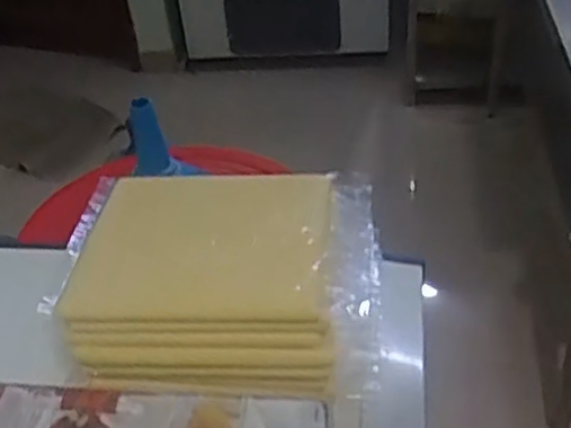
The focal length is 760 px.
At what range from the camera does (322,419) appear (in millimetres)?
598

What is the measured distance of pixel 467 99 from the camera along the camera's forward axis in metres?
2.785

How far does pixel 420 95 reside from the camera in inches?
110.77

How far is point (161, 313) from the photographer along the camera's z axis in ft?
2.149

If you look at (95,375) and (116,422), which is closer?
(116,422)

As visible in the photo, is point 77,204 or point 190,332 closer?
point 190,332

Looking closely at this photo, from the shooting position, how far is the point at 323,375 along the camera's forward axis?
0.667 metres

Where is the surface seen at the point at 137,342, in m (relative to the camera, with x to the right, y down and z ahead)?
(-0.131, 0.115, 0.671)

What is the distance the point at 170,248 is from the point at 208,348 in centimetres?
9.7

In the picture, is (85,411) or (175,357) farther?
(175,357)

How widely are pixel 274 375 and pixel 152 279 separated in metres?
0.137

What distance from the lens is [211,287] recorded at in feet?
2.173

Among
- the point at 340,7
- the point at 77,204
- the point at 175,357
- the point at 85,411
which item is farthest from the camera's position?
the point at 340,7

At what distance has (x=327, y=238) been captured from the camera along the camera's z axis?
2.495ft

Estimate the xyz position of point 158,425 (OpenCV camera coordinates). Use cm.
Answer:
(-10.4, 17.2, 61.3)

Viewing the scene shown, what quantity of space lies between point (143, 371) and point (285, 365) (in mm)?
131

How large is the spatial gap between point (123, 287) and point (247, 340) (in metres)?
0.119

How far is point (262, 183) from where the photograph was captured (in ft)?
2.507

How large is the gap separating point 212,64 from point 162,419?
243.7 centimetres

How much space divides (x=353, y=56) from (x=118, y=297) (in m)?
2.385

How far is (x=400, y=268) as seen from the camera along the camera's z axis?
0.865 m

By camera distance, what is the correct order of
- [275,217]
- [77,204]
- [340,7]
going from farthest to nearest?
[340,7] → [77,204] → [275,217]

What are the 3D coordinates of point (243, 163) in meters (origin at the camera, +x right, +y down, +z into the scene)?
(-0.085, -0.102, 1.549)
